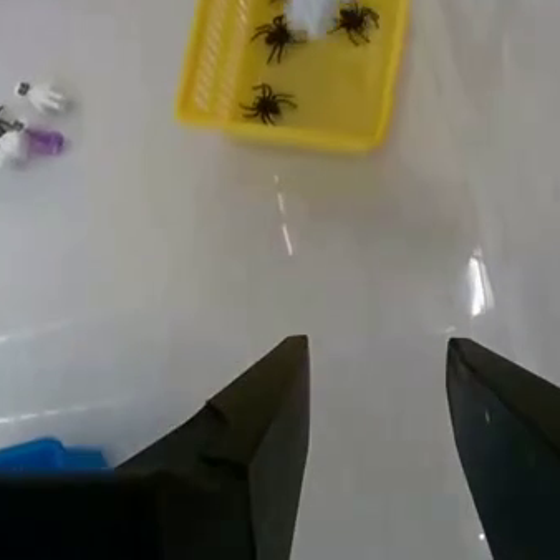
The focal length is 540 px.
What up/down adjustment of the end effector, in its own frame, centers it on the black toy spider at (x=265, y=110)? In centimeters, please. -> 3.3 up
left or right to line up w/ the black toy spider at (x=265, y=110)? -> left
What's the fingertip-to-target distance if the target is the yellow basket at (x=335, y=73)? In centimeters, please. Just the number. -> 26.0
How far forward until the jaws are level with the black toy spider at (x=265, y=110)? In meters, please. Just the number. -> 0.246
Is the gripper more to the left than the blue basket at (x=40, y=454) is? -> No.
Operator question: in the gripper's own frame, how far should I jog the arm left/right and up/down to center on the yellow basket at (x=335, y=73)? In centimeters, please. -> 0.8 left / 5.5 up
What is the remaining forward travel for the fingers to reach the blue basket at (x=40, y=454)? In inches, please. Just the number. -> 4.8
